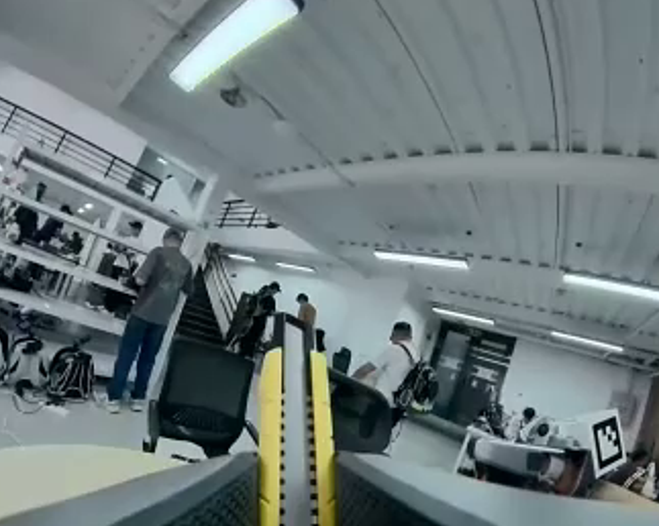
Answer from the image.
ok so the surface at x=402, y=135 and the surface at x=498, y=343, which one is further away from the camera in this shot The surface at x=498, y=343
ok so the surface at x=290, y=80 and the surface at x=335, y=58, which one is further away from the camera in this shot The surface at x=290, y=80
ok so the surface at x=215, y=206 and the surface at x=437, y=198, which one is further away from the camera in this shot The surface at x=215, y=206
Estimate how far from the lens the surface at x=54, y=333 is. 2.34 m
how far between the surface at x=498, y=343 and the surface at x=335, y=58 4.76 m
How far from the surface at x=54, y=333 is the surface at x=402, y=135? 3.74 m
